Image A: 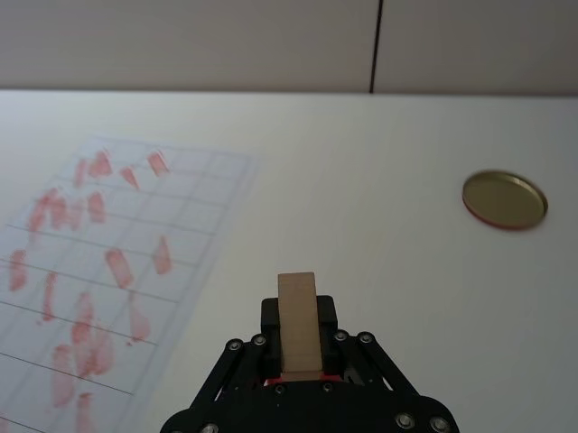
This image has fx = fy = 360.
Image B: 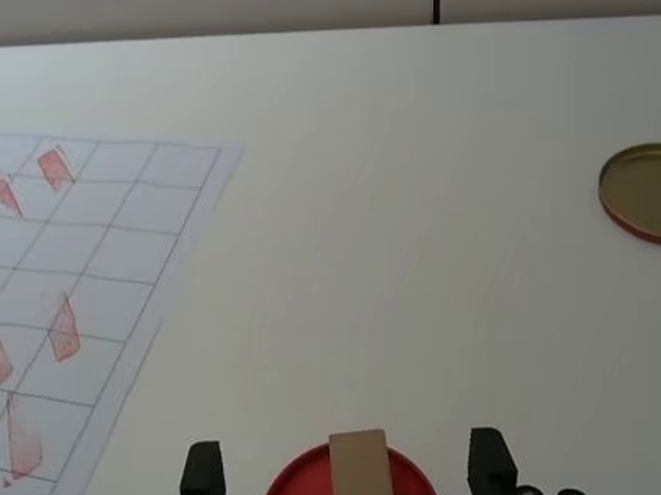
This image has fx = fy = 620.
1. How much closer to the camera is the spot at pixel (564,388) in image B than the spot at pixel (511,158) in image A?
9.2cm
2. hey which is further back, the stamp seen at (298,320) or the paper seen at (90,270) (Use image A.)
the paper
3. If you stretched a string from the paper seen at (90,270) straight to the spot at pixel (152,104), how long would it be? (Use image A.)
22.9cm
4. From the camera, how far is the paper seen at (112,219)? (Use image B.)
32.0cm
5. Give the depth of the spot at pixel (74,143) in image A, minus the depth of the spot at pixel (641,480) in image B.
18.0cm
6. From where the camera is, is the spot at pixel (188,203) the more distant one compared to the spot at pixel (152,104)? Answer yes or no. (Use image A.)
no
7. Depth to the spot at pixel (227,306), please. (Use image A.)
25.9cm
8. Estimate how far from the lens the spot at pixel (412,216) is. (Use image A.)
29.5cm
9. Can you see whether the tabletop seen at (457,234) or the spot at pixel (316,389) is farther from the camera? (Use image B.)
the tabletop seen at (457,234)
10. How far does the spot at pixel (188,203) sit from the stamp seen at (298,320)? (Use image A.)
20.1cm
